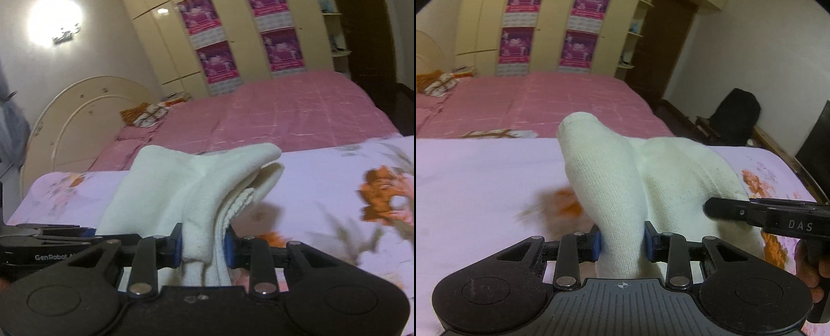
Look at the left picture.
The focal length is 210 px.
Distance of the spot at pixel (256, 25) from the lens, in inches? 68.9 inches
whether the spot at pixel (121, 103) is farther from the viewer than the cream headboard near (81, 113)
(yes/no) yes
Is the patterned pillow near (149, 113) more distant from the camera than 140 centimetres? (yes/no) yes
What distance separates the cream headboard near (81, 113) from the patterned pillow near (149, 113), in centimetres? 60.4 centimetres
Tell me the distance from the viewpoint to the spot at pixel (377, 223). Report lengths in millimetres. 190 millimetres
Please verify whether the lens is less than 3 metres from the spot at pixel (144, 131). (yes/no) yes
